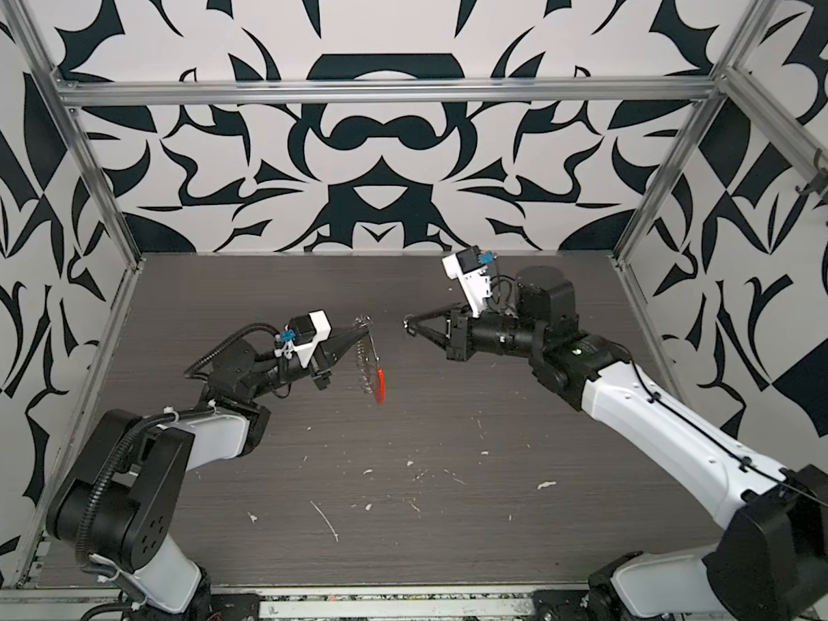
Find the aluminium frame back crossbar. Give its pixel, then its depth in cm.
(696, 92), 96.5 cm
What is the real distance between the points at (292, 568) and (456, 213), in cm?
81.2
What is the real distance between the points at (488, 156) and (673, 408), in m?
0.715
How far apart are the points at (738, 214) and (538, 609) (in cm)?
74.9
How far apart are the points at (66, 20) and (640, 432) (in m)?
1.049
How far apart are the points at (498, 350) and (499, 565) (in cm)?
37.4
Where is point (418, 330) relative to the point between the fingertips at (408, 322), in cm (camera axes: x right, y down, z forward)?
1.3, 1.1, -1.1
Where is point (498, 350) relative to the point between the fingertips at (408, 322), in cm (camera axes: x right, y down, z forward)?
11.0, 3.5, -7.9
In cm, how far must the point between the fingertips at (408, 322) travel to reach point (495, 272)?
14.9
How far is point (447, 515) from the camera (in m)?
0.861
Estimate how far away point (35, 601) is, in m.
0.785
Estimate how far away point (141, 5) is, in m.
0.858
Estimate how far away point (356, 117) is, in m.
1.027
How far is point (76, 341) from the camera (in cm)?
106.0
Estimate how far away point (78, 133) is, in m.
1.013
